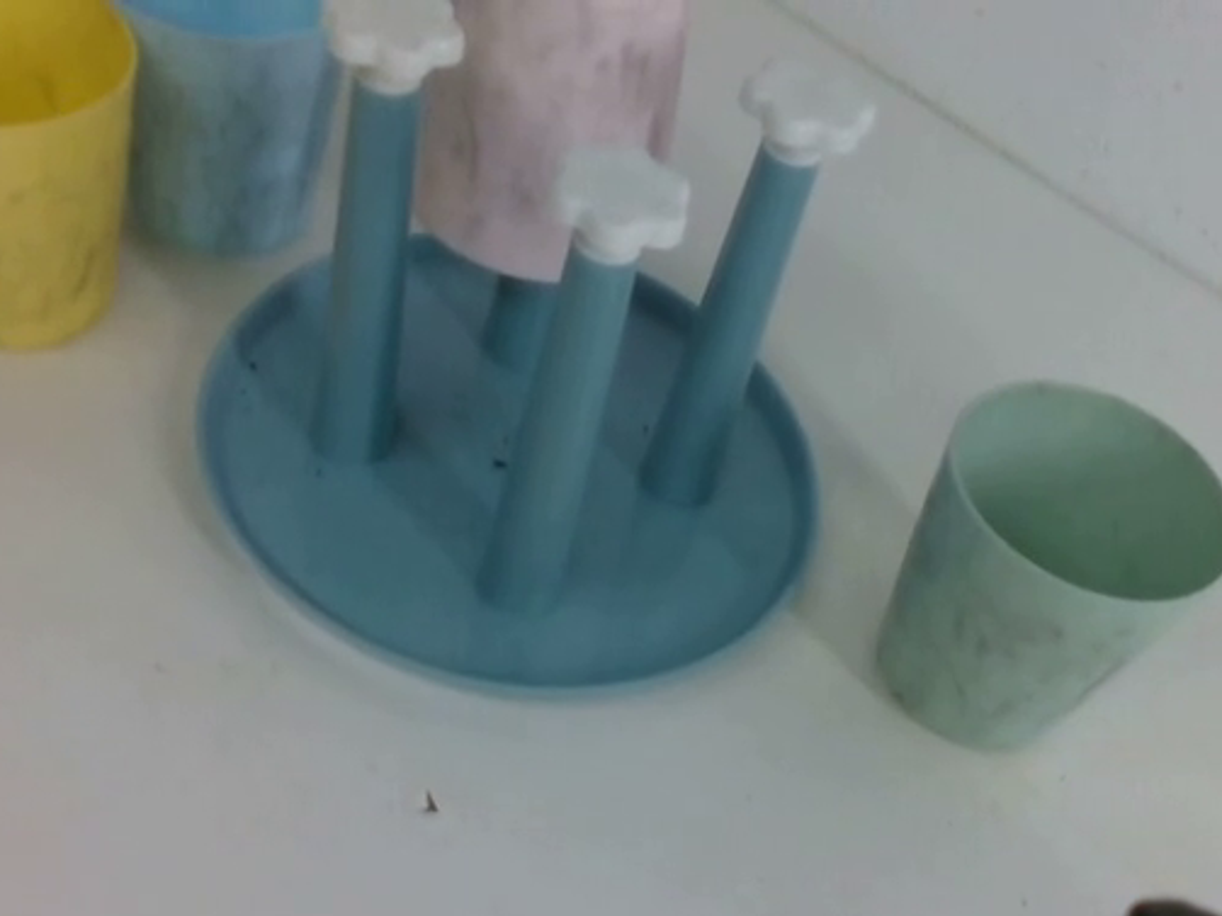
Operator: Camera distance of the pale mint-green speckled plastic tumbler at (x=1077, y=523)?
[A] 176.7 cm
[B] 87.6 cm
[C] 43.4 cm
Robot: C
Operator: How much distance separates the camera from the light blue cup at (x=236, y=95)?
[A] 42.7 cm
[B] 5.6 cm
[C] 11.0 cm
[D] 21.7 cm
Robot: A
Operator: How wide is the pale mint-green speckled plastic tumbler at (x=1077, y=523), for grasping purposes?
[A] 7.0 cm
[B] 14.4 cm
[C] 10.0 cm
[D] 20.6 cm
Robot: A
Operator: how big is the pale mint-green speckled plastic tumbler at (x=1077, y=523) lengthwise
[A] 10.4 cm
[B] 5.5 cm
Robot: A
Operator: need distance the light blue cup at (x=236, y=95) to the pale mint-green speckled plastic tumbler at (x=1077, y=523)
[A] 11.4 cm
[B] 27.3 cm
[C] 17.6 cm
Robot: B
